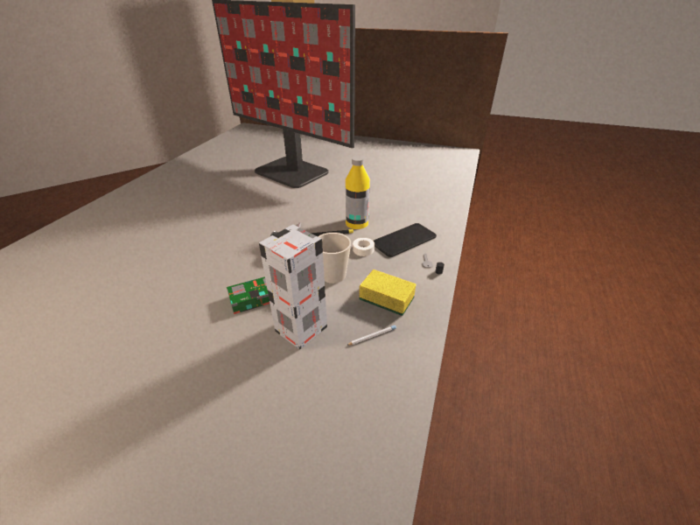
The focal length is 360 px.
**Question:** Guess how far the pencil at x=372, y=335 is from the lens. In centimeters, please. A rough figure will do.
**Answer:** 67 cm.

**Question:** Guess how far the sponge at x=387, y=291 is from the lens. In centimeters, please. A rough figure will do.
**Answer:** 72 cm.

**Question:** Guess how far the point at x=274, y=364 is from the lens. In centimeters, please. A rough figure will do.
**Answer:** 63 cm.

